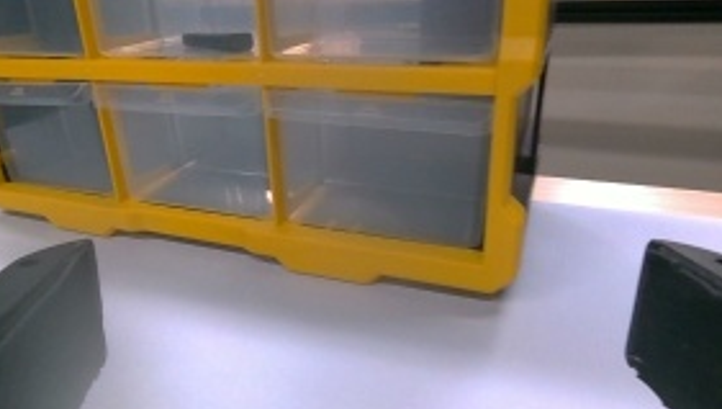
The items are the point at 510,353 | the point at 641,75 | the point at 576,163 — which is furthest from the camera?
the point at 576,163

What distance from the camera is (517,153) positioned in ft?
0.899

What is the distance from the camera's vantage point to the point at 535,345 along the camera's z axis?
263mm

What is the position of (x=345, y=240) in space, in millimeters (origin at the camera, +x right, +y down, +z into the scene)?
(-9, 20, 311)

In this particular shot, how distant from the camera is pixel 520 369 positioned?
249mm

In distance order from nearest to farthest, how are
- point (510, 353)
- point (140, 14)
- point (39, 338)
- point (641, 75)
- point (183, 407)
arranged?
point (39, 338), point (183, 407), point (510, 353), point (140, 14), point (641, 75)

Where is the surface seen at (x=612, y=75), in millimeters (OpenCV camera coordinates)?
(566, -290, 1325)

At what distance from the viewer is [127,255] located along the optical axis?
1.139ft

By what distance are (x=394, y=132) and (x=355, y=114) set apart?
0.074 feet

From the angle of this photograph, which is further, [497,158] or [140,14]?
[140,14]

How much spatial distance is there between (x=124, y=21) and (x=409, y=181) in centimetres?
19.0

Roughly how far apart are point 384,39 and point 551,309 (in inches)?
6.21

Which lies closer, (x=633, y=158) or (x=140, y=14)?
(x=140, y=14)

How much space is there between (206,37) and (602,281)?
25.3cm

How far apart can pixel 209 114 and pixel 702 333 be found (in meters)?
0.270

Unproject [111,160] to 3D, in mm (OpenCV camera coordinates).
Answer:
(-164, -29, 355)

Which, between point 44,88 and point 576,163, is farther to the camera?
point 576,163

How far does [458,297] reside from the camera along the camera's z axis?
0.300 m

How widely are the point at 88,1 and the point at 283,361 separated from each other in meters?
0.238

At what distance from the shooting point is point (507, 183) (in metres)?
0.270

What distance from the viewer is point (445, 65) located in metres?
0.262

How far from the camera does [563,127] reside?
1.407 metres

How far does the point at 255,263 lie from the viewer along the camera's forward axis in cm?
33.7
